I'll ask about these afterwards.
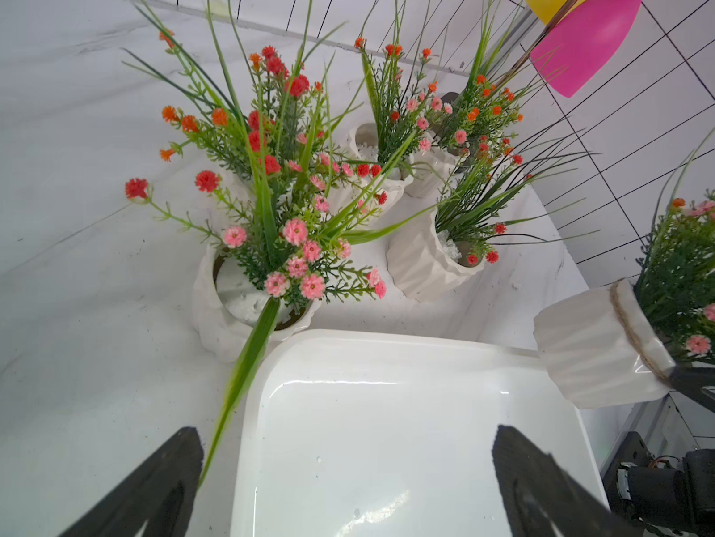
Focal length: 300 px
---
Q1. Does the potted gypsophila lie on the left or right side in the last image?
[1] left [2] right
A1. [2]

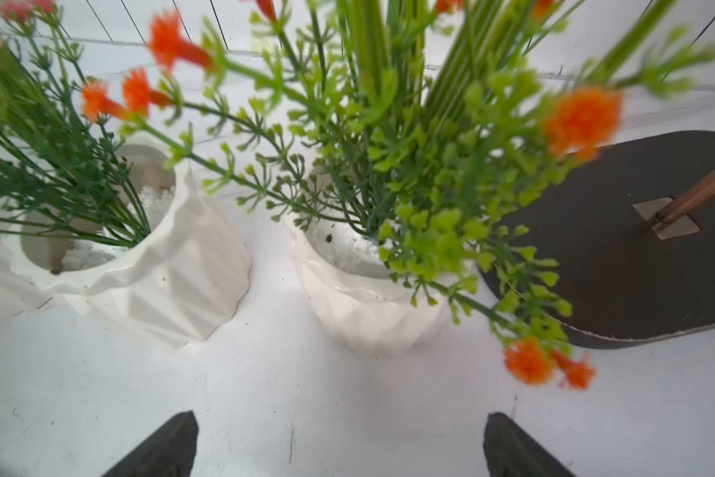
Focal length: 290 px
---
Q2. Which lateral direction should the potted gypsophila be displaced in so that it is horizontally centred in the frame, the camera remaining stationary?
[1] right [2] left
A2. [1]

